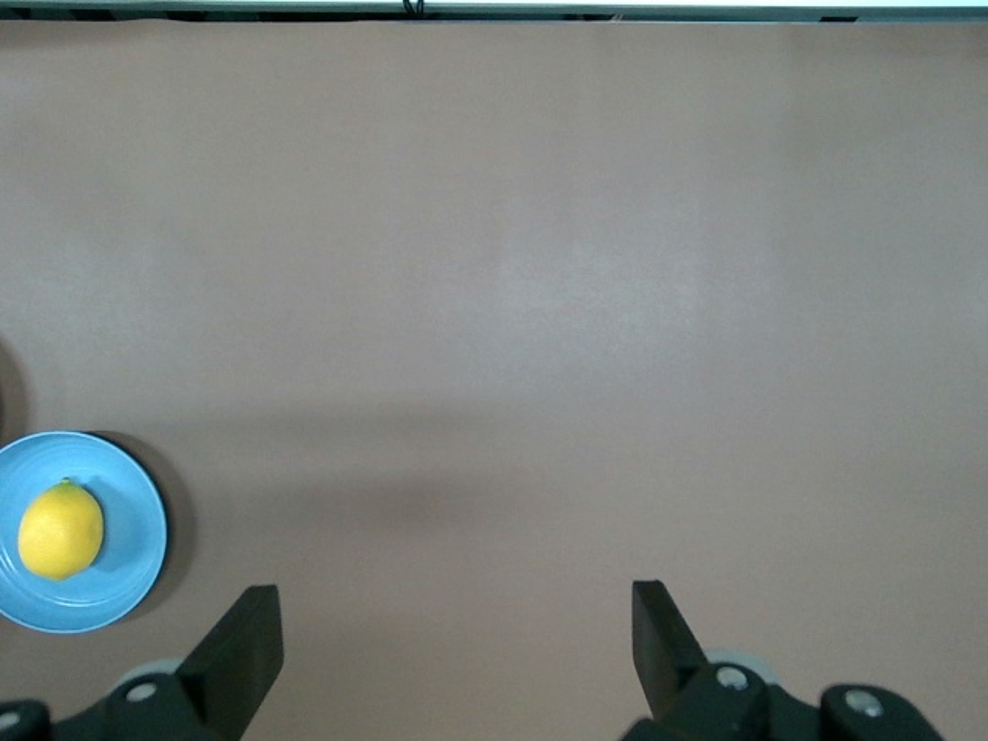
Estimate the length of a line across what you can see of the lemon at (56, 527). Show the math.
True span ≈ 7.4 cm
Edges: (32, 503), (90, 562)
Apparent span = sqrt((90 - 32)^2 + (562 - 503)^2) = 83 px
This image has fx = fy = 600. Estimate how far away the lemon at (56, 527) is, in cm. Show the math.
Distance from the camera = focal length * true span / apparent span = 600 * 7.4 / 83 = 53.5 cm
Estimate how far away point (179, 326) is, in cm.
59.0
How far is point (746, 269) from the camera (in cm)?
58.8
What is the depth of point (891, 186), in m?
0.585
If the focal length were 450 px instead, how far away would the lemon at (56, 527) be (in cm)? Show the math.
Distance from the camera = focal length * true span / apparent span = 450 * 7.4 / 83 = 40.1 cm
